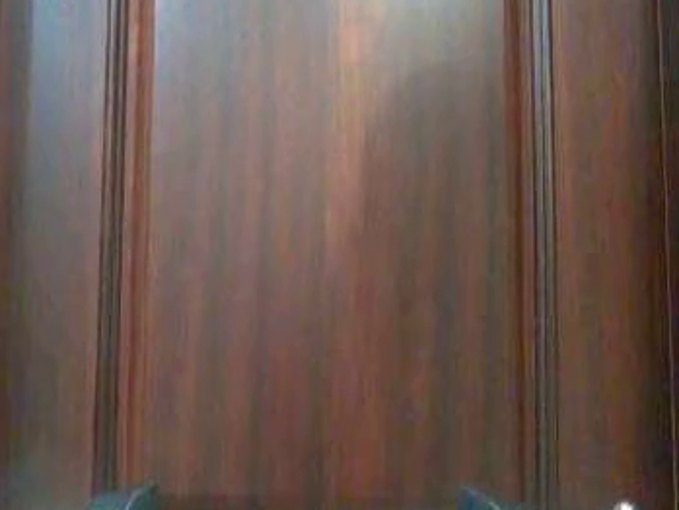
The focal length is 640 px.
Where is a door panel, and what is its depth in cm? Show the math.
Location: (325, 207)
Edges: (137, 170), (516, 170)
Span in pixels = 516 − 137 = 379 px
True span ≈ 37.0 cm
Depth = focal length × true span / span in pixels = 640 × 37.0 / 379 = 62.5 cm
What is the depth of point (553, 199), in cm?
61.6
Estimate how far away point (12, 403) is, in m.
0.592
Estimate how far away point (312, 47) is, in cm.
63.1
